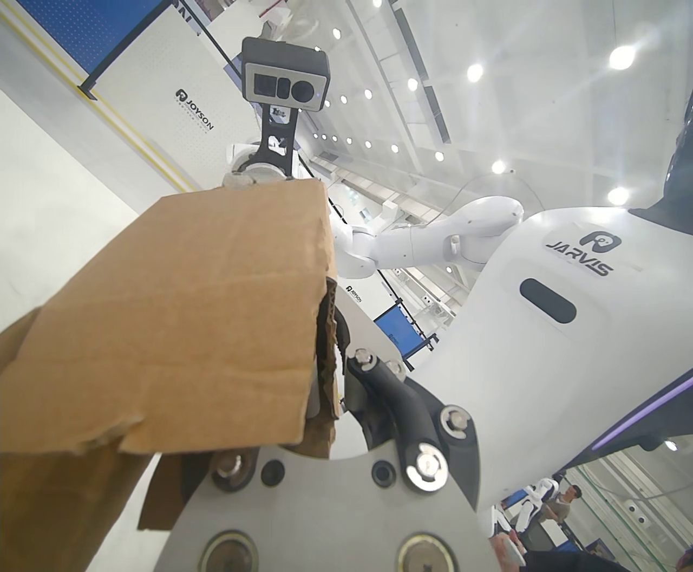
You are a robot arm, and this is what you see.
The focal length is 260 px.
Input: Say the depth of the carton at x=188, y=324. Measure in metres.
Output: 0.063 m
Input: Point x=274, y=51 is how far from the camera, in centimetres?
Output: 17.8 cm
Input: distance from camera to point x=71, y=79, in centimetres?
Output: 191.9 cm
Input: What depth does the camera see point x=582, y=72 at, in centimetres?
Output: 277.0 cm
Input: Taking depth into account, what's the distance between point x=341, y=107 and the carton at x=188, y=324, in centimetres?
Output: 860.5 cm
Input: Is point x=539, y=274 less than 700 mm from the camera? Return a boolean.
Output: true
